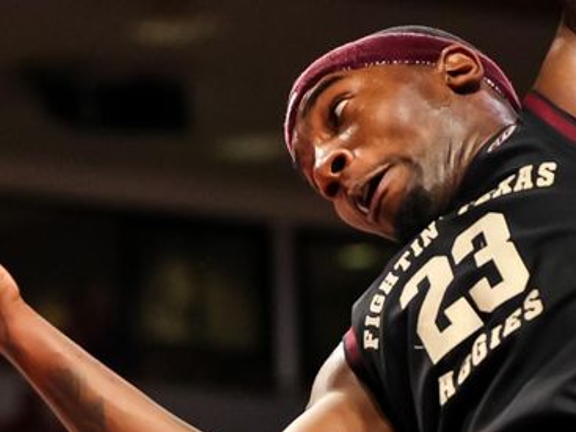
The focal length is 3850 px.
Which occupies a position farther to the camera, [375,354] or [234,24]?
[234,24]

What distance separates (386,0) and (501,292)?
14929 mm

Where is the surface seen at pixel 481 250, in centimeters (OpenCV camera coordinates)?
(23, 4, 467)

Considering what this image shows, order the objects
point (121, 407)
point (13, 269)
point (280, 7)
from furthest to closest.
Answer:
1. point (13, 269)
2. point (280, 7)
3. point (121, 407)

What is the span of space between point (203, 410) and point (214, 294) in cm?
171

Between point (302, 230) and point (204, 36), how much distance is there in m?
4.95

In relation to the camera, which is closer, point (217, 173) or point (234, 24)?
point (234, 24)

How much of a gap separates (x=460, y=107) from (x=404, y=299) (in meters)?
0.36

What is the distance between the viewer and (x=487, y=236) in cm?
468

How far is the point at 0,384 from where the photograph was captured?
22545 millimetres

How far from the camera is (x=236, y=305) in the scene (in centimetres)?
2497

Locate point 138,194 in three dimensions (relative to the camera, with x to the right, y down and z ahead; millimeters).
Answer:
(-962, -142, 24851)

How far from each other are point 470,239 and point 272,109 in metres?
18.1

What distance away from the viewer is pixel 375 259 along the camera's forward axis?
25.8 metres

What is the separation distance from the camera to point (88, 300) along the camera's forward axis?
23498mm

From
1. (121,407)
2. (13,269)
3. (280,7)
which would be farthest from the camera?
(13,269)

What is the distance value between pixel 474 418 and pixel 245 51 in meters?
16.7

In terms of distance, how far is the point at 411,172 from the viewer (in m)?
4.95

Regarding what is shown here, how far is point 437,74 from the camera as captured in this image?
5130mm

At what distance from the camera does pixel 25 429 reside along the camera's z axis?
828 inches

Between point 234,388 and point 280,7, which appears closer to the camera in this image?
point 280,7

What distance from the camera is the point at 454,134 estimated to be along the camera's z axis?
502 centimetres

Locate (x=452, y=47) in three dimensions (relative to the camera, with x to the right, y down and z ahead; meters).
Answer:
(0.22, -0.23, 5.17)
